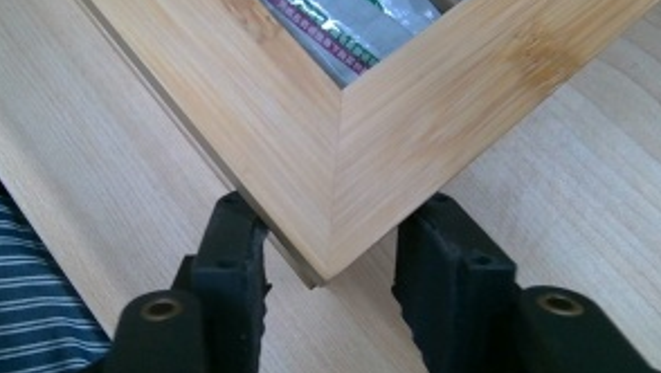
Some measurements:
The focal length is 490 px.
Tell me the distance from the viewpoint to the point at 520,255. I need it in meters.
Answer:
about 0.197 m
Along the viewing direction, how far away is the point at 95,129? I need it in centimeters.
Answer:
about 20.4 cm
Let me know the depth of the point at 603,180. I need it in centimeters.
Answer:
about 20.3 cm
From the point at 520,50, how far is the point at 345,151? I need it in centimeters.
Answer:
about 3.9 cm
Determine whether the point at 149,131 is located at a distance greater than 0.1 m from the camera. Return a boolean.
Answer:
true
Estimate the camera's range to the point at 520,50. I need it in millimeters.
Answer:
about 95 mm
